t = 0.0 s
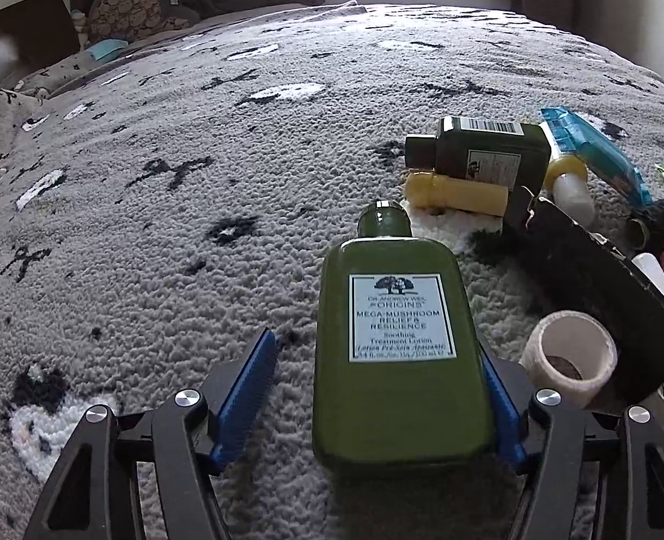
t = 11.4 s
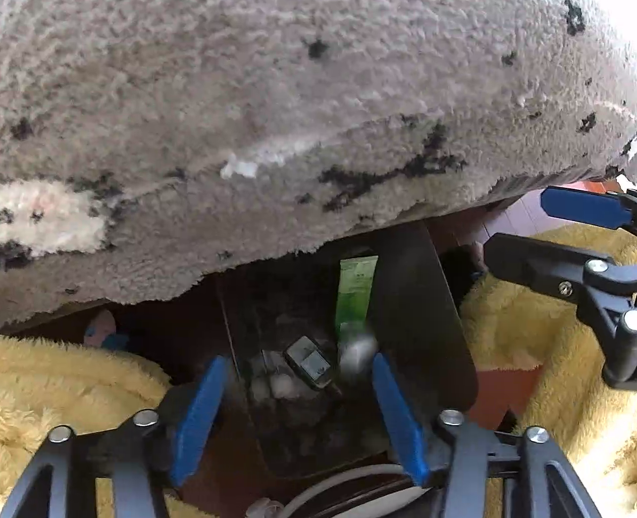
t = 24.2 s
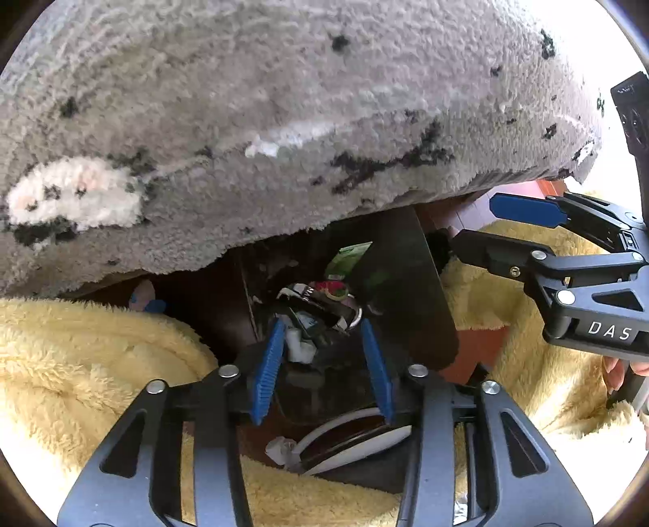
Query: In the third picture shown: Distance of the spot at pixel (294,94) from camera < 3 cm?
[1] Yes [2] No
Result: [2]
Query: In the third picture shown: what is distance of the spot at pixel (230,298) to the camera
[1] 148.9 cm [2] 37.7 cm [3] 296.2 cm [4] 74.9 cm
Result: [2]
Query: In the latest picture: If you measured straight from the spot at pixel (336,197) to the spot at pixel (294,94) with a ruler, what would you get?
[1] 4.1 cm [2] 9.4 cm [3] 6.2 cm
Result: [2]
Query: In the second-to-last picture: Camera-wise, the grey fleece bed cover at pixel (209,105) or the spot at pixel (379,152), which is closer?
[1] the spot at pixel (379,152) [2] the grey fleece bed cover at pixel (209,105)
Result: [2]
